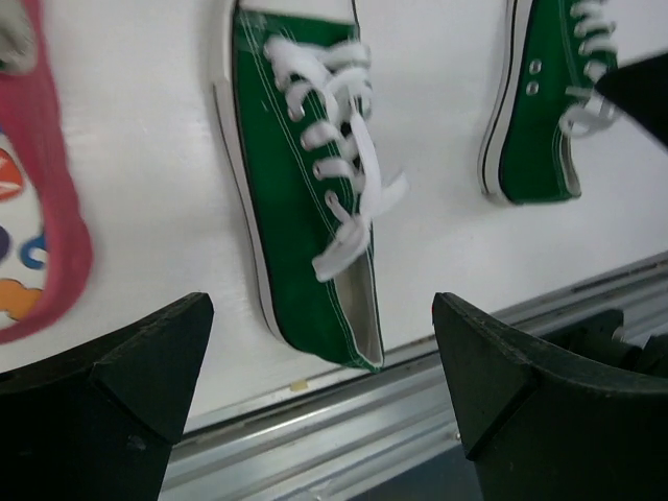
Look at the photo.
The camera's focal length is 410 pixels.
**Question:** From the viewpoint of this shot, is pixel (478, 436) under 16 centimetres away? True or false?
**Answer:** true

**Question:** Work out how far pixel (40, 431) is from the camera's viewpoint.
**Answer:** 6.6 centimetres

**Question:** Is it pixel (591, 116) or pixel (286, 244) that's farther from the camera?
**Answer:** pixel (591, 116)

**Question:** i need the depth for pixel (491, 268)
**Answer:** 38.6 centimetres

